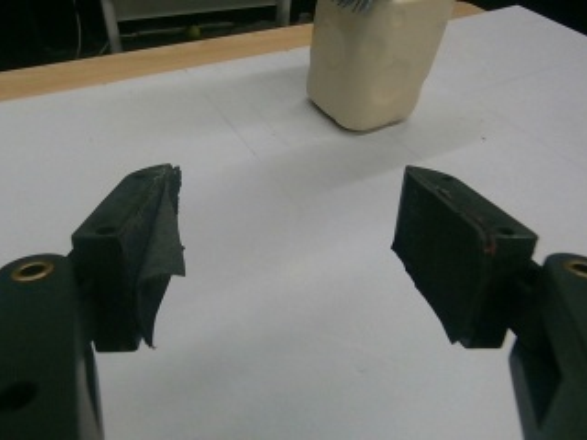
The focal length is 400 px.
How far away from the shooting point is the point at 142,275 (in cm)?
8.5

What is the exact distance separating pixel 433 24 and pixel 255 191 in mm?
177

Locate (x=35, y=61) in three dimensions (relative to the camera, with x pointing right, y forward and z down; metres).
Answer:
(-0.946, 1.395, -0.584)

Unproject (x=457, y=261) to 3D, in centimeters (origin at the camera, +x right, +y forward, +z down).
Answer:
(3.6, 9.0, 0.9)

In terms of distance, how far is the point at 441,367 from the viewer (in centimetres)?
20.8

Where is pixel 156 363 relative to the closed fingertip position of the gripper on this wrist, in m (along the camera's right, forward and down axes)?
(-0.065, 0.083, 0.075)

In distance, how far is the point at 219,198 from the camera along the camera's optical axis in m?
0.27

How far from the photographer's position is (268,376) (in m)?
0.19

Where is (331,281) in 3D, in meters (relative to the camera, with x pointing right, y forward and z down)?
(0.022, 0.237, 0.036)

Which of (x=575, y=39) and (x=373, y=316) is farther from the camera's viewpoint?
(x=575, y=39)

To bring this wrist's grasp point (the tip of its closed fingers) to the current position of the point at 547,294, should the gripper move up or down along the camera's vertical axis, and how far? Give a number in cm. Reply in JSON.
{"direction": "down", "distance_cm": 1.8}

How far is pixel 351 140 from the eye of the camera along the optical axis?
33.8 cm

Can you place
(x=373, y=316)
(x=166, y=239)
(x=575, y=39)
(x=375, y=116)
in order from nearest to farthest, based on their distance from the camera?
(x=166, y=239), (x=373, y=316), (x=375, y=116), (x=575, y=39)

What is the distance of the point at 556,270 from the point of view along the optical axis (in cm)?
7.5

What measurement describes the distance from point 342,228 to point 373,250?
0.03 metres

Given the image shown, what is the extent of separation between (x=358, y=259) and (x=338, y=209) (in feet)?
0.14

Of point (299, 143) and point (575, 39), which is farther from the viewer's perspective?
point (575, 39)

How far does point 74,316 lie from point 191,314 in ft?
0.51

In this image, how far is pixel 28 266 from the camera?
0.07 metres

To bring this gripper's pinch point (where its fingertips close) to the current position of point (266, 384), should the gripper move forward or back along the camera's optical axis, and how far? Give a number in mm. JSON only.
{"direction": "forward", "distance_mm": 83}

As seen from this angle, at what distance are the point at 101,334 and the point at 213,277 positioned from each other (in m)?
0.15

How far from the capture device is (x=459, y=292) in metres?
0.09

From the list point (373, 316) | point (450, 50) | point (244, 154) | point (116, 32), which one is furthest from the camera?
point (116, 32)

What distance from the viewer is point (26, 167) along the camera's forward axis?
0.896ft

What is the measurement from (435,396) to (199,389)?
114 millimetres

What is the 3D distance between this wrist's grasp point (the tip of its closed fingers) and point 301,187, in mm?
184

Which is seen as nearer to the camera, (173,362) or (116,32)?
(173,362)
